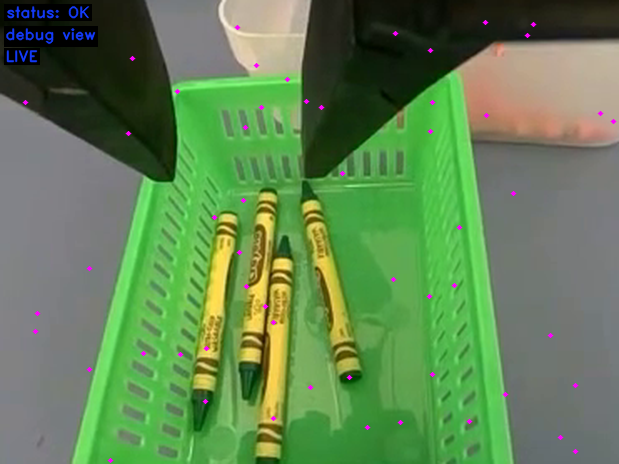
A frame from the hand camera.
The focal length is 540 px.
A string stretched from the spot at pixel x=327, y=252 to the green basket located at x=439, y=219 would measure 5 centimetres.
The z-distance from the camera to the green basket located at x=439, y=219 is 20 centimetres.
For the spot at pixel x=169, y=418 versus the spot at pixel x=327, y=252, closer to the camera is the spot at pixel x=169, y=418.
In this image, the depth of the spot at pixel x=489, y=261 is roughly 22 centimetres.
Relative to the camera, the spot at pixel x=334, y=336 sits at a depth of 20 centimetres.
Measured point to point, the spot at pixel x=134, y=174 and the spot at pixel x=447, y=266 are 16 centimetres apart.
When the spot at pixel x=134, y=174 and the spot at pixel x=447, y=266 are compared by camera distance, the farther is the spot at pixel x=134, y=174.
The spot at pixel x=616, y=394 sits 19 centimetres from the camera.
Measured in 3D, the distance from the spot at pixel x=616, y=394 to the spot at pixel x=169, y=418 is 15 centimetres.
